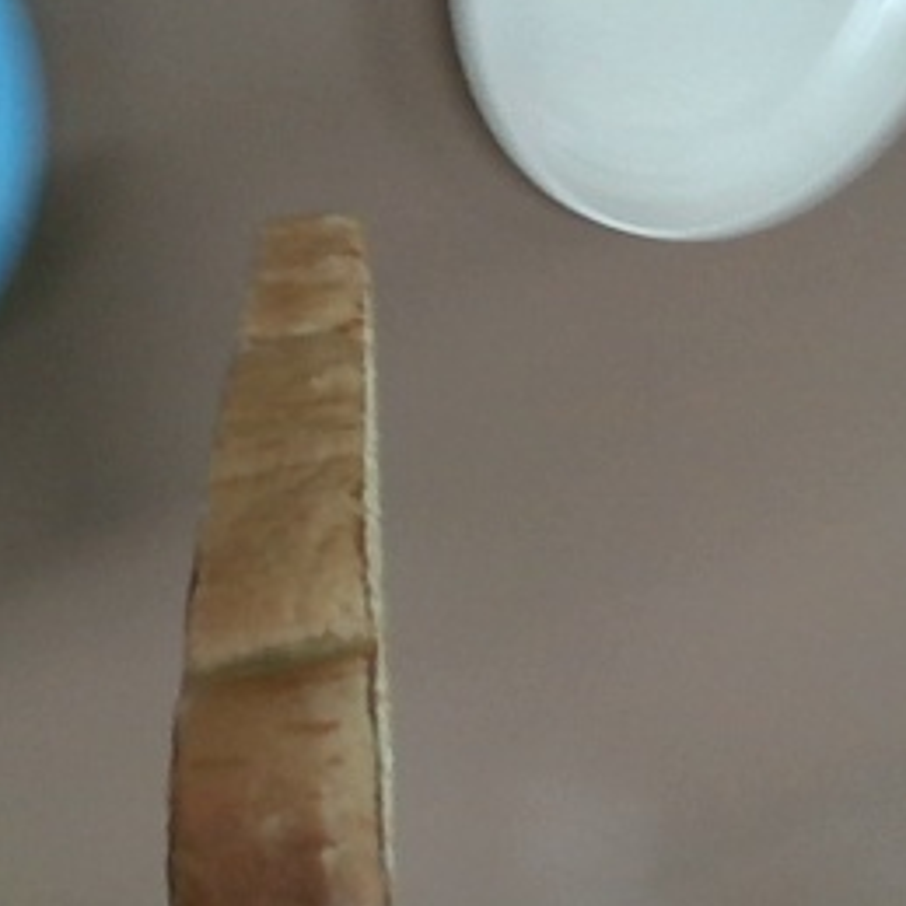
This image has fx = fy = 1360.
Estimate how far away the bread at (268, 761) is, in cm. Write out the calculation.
Physical span: about 1.8 cm
Opposite edges: (171, 766), (384, 757)
Span in pixels = sqrt((384 - 171)^2 + (766 - 757)^2) = 213 px
Distance from the camera = focal length * physical span / span in pixels = 1360 * 1.8 / 213 = 11.5 cm
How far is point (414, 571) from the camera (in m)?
0.54
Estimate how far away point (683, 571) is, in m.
0.60
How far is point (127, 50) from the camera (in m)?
0.40
